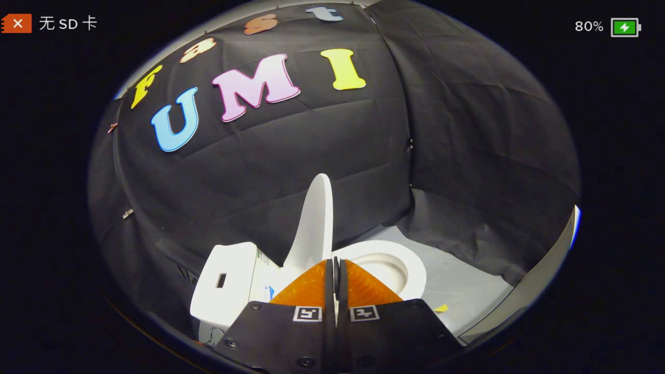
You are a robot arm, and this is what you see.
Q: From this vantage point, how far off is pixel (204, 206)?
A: About 691 mm.
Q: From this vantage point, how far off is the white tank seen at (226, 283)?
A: About 311 mm.
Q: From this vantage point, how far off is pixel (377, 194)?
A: About 999 mm.
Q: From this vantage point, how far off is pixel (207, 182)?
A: About 650 mm.
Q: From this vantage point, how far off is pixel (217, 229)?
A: About 772 mm.
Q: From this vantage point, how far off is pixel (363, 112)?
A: About 744 mm.
